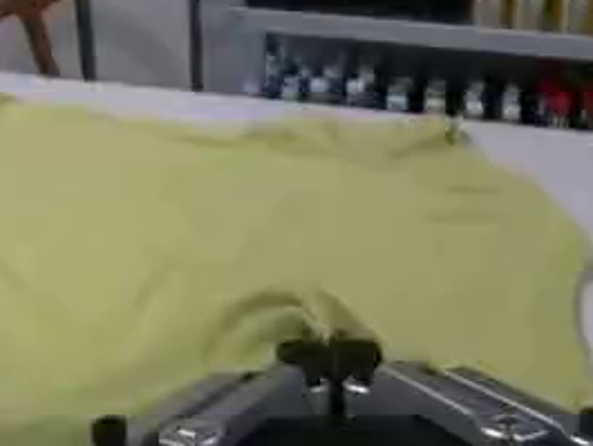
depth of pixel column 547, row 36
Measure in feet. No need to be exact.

Roughly 4 feet

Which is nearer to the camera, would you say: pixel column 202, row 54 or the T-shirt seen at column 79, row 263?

The T-shirt seen at column 79, row 263

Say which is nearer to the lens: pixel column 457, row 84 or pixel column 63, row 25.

Pixel column 457, row 84

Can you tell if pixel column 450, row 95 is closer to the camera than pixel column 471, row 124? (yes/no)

No

